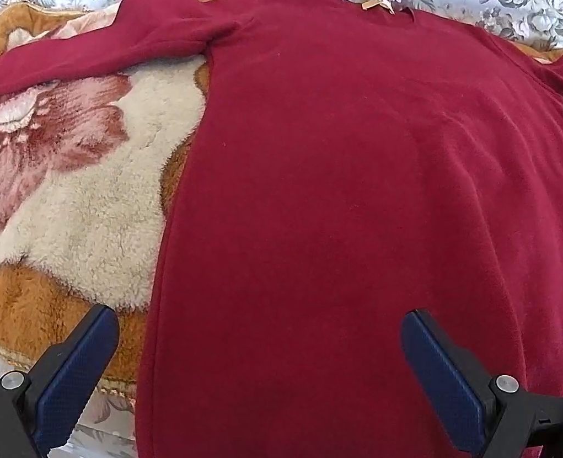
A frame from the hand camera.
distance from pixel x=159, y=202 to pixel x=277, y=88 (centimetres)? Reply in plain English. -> Roughly 11.8 centimetres in a straight line.
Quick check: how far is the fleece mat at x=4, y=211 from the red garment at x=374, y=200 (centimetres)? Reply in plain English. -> That's roughly 23.1 centimetres.
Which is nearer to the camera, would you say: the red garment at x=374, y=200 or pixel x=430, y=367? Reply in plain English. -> That's pixel x=430, y=367.
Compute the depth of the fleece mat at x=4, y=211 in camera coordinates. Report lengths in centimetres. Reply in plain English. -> About 16.9 centimetres.
